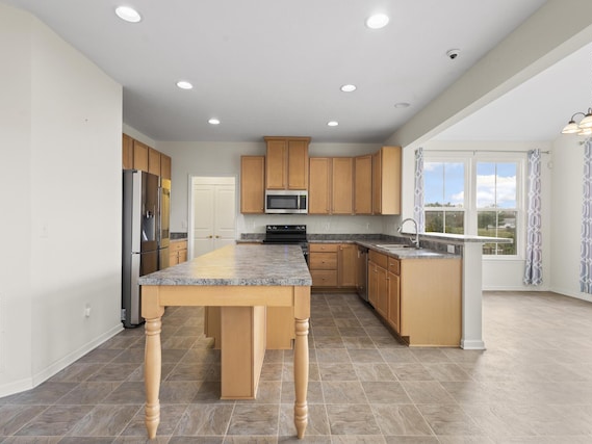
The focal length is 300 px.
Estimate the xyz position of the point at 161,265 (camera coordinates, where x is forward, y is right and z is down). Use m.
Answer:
(3.85, -1.71, 0.56)

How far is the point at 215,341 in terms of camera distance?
110 inches

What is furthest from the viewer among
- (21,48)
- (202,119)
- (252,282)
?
(202,119)

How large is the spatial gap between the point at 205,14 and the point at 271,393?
2.65 m

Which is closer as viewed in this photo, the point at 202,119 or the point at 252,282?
the point at 252,282

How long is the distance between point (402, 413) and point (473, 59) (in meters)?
2.87

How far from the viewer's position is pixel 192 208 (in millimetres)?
5624

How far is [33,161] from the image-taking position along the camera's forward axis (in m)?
2.18

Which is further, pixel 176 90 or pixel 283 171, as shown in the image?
pixel 283 171

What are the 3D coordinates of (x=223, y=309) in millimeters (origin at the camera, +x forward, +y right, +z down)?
(1974, -476, 572)

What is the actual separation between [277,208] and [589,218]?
186 inches

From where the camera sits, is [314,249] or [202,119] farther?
[314,249]

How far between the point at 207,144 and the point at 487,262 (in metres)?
5.42

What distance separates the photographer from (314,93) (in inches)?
133

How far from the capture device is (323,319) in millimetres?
3702

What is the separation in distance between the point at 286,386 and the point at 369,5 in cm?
268

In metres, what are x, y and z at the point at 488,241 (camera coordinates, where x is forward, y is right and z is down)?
(2.88, 1.85, 0.19)

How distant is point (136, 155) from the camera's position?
13.8ft

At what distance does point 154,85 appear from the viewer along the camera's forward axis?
321 centimetres

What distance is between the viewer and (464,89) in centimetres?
291

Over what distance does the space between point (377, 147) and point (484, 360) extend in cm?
401

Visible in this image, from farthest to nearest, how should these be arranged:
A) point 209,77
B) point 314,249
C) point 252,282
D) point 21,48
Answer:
point 314,249, point 209,77, point 21,48, point 252,282

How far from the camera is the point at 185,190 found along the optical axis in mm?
5589
